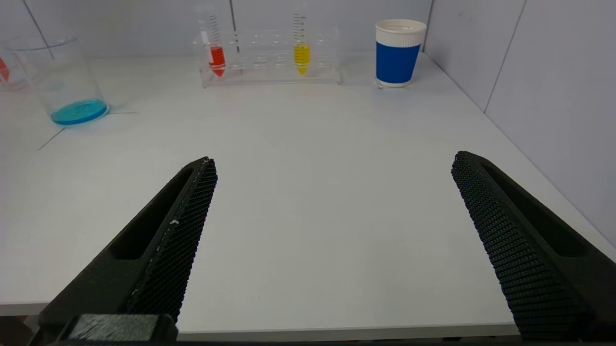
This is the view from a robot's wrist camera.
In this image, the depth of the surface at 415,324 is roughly 21.1 centimetres.
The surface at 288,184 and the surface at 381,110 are 20.7 centimetres apart.
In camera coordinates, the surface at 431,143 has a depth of 38.6 centimetres.
